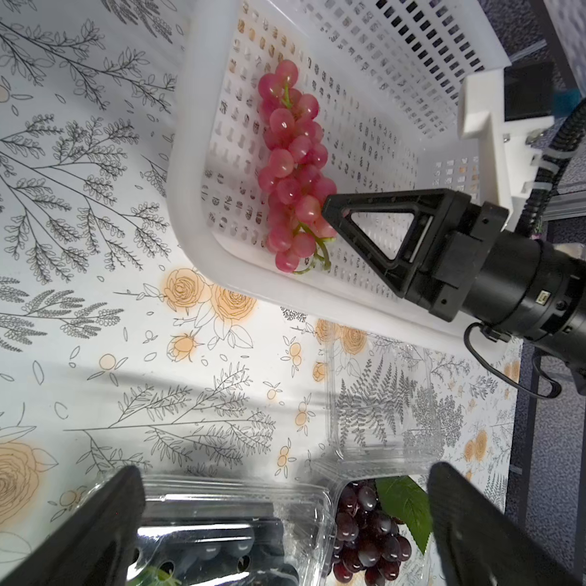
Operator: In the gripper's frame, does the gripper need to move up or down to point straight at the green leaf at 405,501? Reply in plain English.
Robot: To aim directly at the green leaf at 405,501, the end effector must shift, in its own frame, down.
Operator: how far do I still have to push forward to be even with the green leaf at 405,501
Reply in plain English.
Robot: Counting only the direction the gripper points, the green leaf at 405,501 is ahead of the jaw tips by 135 millimeters.
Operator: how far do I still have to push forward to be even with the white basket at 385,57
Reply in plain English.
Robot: Counting only the direction the gripper points, the white basket at 385,57 is ahead of the jaw tips by 298 millimeters.
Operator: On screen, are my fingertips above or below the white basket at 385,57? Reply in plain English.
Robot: The fingertips appear below the white basket at 385,57 in the image.
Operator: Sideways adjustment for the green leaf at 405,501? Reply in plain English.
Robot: The horizontal offset in the image from the tool tip to the green leaf at 405,501 is 119 millimeters right.
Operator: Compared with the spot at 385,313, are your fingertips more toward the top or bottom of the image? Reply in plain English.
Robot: The fingertips are closer to the bottom edge than the spot at 385,313.
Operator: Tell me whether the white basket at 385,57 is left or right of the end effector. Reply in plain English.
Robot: With the gripper as reference, the white basket at 385,57 sits to the right.
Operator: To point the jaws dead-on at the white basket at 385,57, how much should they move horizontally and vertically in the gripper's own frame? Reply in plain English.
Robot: The in-plane displacement from the gripper axis to the white basket at 385,57 amounts to 96 millimeters right and 130 millimeters up.
